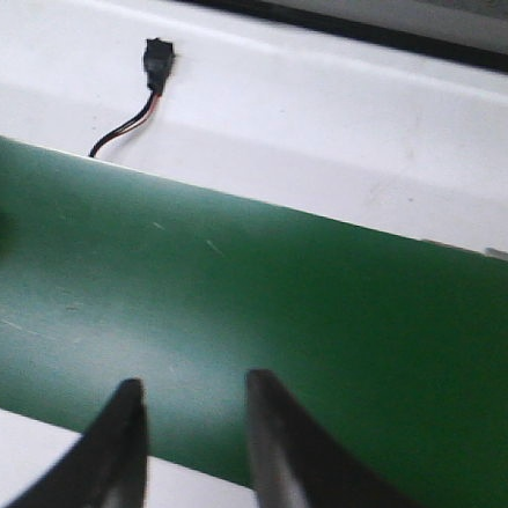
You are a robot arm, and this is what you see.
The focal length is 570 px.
In a horizontally flipped print of this photo, which half, right or left, should you tell a friend to check for the black plug?
A. right
B. left
A. right
Would the black plug be in the half of this photo touching the neighbouring image if the neighbour went on the right?
A. yes
B. no
B. no
